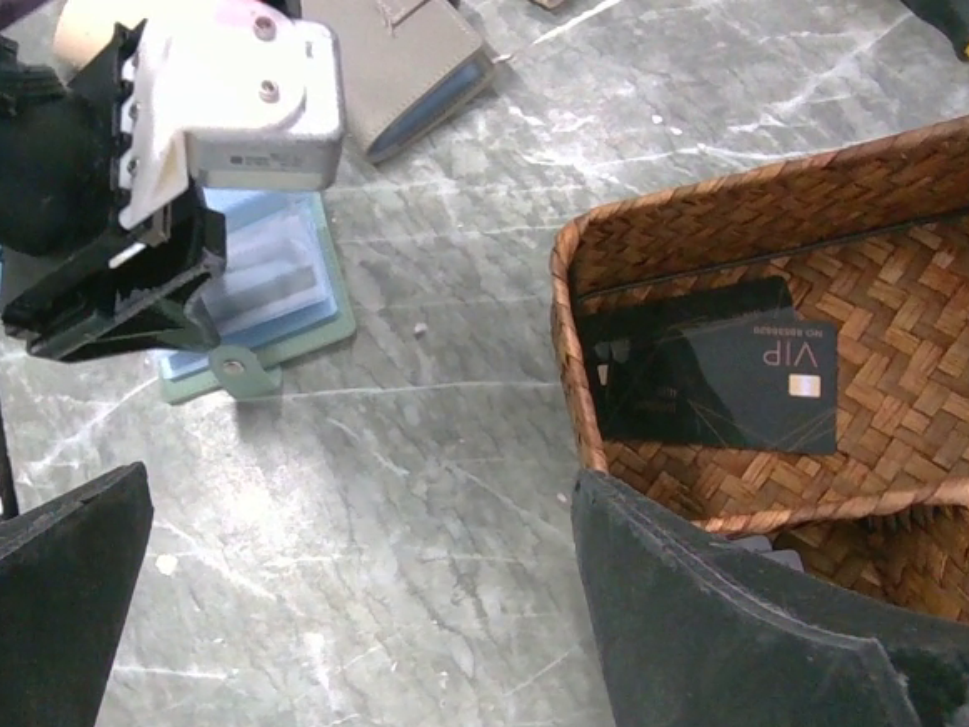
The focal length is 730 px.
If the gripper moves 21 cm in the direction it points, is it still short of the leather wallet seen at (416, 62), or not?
yes
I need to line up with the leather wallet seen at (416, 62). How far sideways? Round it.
2 cm to the right
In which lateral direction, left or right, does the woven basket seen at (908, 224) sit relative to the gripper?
right
